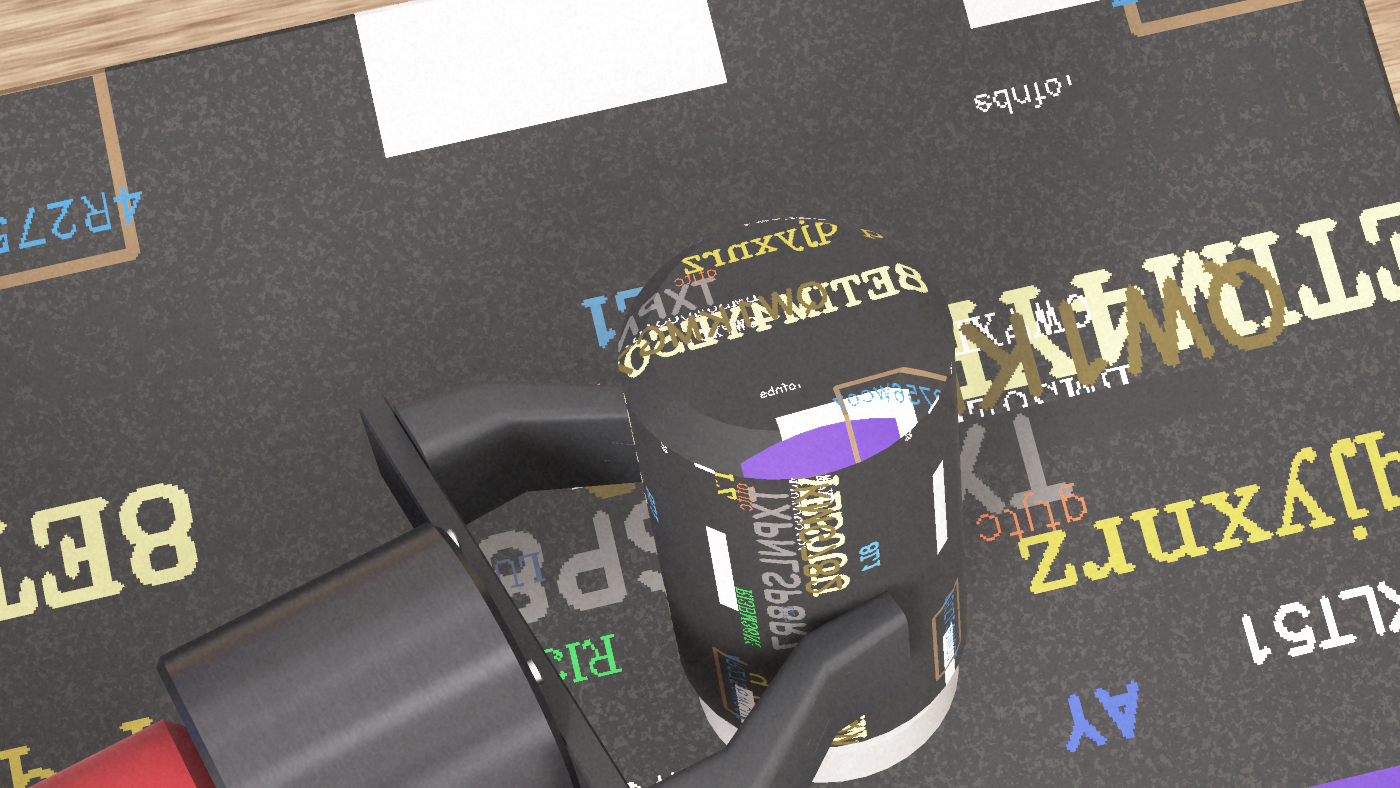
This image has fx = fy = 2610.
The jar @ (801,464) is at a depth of 44.8 cm.
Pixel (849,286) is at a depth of 46.5 cm.
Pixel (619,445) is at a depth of 52.0 cm.
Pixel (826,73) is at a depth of 64.2 cm.
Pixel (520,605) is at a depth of 61.1 cm.
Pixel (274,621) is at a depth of 47.0 cm.
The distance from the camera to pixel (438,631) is 46.2 cm.
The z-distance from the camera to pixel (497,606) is 48.8 cm.
